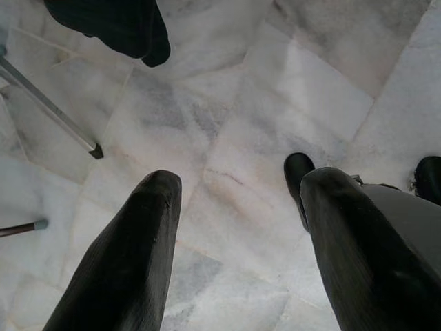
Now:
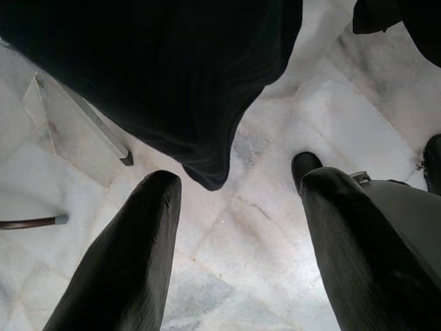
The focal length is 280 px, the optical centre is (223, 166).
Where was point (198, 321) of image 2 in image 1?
[192, 305]
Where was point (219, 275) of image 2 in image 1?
[204, 252]
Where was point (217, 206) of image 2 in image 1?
[190, 182]
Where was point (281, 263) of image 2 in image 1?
[262, 228]
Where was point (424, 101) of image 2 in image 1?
[364, 44]
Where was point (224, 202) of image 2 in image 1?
[196, 176]
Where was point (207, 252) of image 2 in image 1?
[188, 230]
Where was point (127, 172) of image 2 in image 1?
[99, 165]
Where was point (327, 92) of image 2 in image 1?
[273, 52]
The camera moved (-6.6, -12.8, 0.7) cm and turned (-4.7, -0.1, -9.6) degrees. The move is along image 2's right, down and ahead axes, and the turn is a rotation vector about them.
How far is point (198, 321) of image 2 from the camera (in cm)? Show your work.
Match in image 1: (192, 305)
Lens distortion: small
Without the rotation = (192, 305) rotated by (4.7, 0.1, 9.6) degrees = (174, 271)
Disparity in y = 271 - 321 = -50 px
Pixels from centre = 271 - 166 = 105 px
Depth = (focal length * move down - pixels from centre * move ahead) / disparity = (280 * (-12.8) - 105 * 0.7) / (-50) = (-3584 - 73.5) / (-50) = -3657.5 / (-50) = 73.2 cm
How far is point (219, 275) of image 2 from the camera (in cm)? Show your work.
Match in image 1: (204, 252)
Lens distortion: small
Without the rotation = (204, 252) rotated by (4.7, 0.1, 9.6) degrees = (193, 223)
Disparity in y = 223 - 275 = -52 px
Pixels from centre = 223 - 166 = 57 px
Depth = (focal length * move down - pixels from centre * move ahead) / disparity = (280 * (-12.8) - 57 * 0.7) / (-52) = (-3584 - 39.9) / (-52) = -3623.9 / (-52) = 69.7 cm
